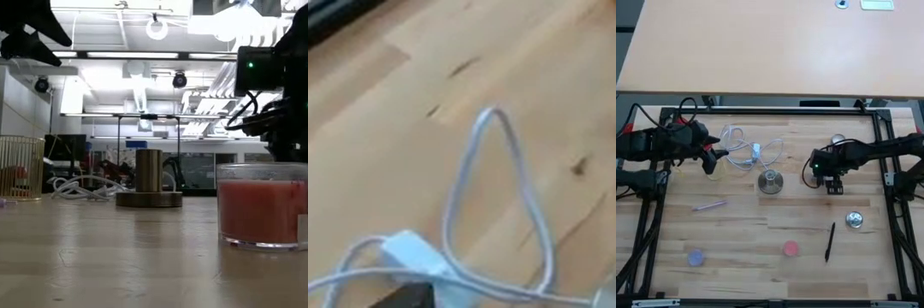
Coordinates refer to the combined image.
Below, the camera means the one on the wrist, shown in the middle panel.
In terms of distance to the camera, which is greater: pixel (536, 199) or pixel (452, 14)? Pixel (452, 14).
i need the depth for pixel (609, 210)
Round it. 0.42 m.
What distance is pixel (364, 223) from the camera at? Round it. 0.39 m.
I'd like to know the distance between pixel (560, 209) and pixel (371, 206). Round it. 0.12 m.
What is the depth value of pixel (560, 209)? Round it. 0.41 m.
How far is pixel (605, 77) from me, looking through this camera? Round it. 0.49 m.
